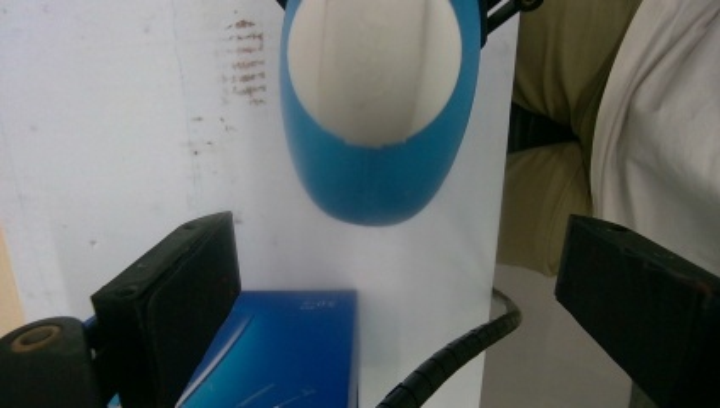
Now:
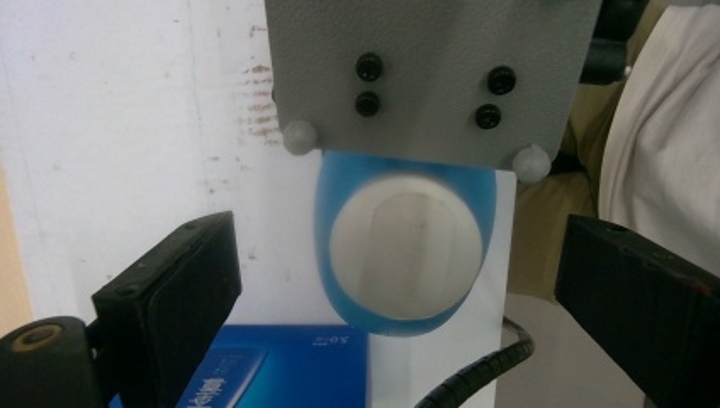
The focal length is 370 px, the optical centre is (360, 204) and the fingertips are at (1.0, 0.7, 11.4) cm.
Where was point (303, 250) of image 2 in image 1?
[290, 214]
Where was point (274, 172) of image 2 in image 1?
[259, 133]
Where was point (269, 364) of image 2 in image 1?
[253, 328]
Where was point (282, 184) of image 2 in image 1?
[268, 145]
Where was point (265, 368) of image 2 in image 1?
[249, 331]
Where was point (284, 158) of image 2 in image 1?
[269, 119]
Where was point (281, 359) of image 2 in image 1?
[265, 323]
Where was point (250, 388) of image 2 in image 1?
[230, 353]
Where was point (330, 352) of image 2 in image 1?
[316, 315]
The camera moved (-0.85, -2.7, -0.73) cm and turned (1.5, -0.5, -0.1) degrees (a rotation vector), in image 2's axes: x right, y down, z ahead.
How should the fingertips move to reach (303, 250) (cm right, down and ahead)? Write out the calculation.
Same point in image 1: (290, 214)
Lens distortion: small
Without the rotation = (290, 214) rotated by (-1.5, 0.5, 0.1) degrees = (293, 224)
Shift in y = 224 - 250 = -26 px
Pixels from centre = 224 - 204 = 20 px
Depth = (focal length * move down - pixels from centre * move ahead) / shift = (370 * (-2.7) - 20 * (-0.73)) / (-26) = (-999 - (-14.6)) / (-26) = -984.4 / (-26) = 37.9 cm
Right of the camera = (x - centre x) * depth / focal length = (303 - 360) * 37.9 / 370 = -5.8 cm
Down from the camera = (y - centre y) * depth / focal length = (250 - 204) * 37.9 / 370 = 4.7 cm
From the fingertips = (right, down, depth) - fingertips = (-5.8, 4.7, 37.9) - (1.0, 0.7, 11.4) = (-6.8, 4.0, 26.5) cm
Between the fingers? no
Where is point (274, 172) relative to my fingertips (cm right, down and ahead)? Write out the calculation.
Same point in image 1: (259, 133)
Lens distortion: small
Without the rotation = (259, 133) rotated by (-1.5, 0.5, 0.1) degrees = (263, 143)
Shift in y = 143 - 172 = -29 px
Pixels from centre = 143 - 204 = -61 px
Depth = (focal length * move down - pixels from centre * move ahead) / shift = (370 * (-2.7) - (-61) * (-0.73)) / (-29) = (-999 - 44.53) / (-29) = -1043.53 / (-29) = 36.0 cm
Right of the camera = (x - centre x) * depth / focal length = (274 - 360) * 36.0 / 370 = -8.4 cm
Down from the camera = (y - centre y) * depth / focal length = (172 - 204) * 36.0 / 370 = -3.1 cm
From the fingertips = (right, down, depth) - fingertips = (-8.4, -3.1, 36.0) - (1.0, 0.7, 11.4) = (-9.4, -3.8, 24.6) cm
Between the fingers? no
